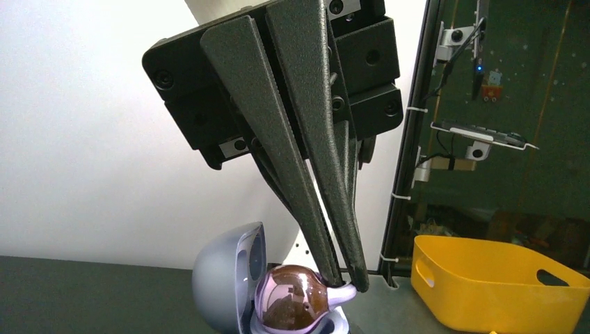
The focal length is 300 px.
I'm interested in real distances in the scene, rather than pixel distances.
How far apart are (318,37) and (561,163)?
3446 millimetres

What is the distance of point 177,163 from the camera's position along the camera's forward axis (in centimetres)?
66.9

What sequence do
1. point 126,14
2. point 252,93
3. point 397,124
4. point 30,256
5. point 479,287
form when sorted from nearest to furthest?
point 252,93
point 397,124
point 479,287
point 126,14
point 30,256

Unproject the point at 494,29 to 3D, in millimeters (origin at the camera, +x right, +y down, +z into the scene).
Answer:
(1544, -1096, 2347)

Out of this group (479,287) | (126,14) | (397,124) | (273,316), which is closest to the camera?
(273,316)

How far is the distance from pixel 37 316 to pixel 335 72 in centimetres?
63.4

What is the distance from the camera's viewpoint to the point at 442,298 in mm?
576

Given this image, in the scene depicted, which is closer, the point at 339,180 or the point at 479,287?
the point at 339,180

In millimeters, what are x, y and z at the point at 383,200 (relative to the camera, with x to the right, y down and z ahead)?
(209, 76, 733)

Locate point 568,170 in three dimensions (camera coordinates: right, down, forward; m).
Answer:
(2.408, 0.007, 2.655)

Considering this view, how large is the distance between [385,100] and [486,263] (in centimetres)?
77.2

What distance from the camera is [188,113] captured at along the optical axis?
129 mm

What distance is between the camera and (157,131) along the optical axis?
65.3 centimetres

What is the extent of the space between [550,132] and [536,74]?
1.729ft

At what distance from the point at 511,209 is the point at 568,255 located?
818 millimetres

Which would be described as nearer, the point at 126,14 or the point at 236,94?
the point at 236,94

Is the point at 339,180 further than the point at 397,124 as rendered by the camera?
No

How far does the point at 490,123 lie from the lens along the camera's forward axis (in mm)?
2508

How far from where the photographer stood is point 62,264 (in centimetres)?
63.5

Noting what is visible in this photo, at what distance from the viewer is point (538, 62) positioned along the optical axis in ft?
7.93

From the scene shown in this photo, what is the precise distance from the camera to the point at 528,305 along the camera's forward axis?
0.54m

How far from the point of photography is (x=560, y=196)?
8.910 ft

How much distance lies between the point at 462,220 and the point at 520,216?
551 mm
